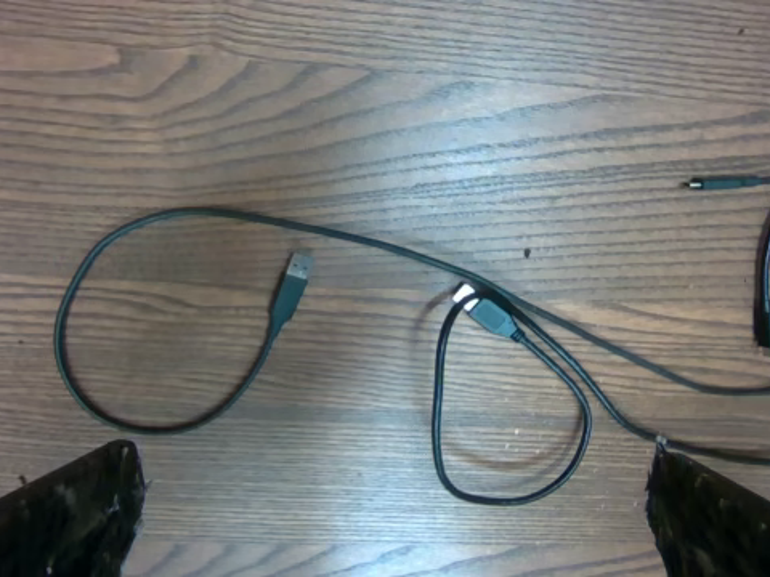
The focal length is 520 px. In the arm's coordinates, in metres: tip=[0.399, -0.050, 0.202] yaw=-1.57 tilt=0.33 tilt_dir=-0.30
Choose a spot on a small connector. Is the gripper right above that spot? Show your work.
Small connector: at (483, 310)
Spot straight below the gripper: (366, 296)
Gap right in the image ~ 0.068 m
Gap up in the image ~ -0.008 m
Image right, in the arm's axes = (cos(yaw), sin(yaw)) = (cos(-1.57), sin(-1.57)) = (0.001, -1.000)
Image up, in the arm's axes = (-sin(yaw), cos(yaw)) = (1.000, 0.001)
Move = gap right * image right + gap up * image up = 0.068 * (0.001, -1.000) + (-0.008) * (1.000, 0.001) = (-0.008, -0.068) m
Target = tip + move = (0.399, -0.050) + (-0.008, -0.068) = (0.391, -0.118) m
Distance to move = sqrt((-0.008)**2 + (-0.068)**2) = 0.068 m
Lined up (within 0.02 m)? 0.068 >= 0.02, so no
